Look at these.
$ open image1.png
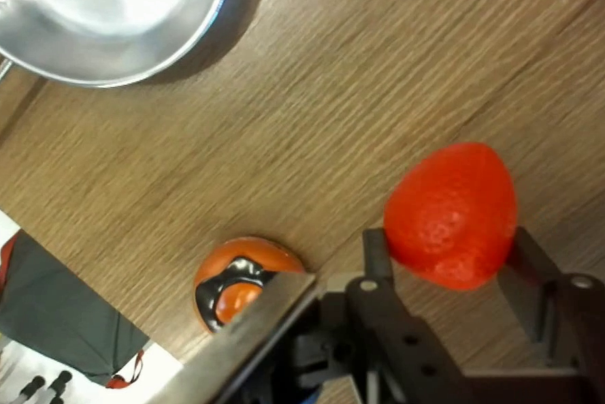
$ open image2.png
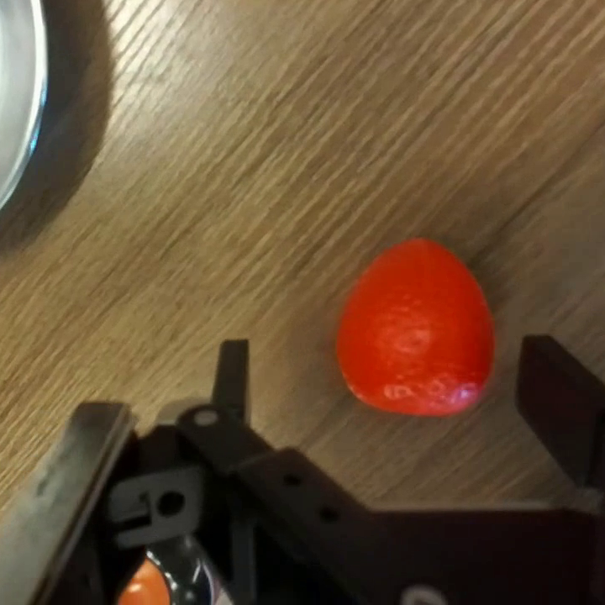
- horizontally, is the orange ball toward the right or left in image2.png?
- right
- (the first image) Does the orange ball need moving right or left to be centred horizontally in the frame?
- left
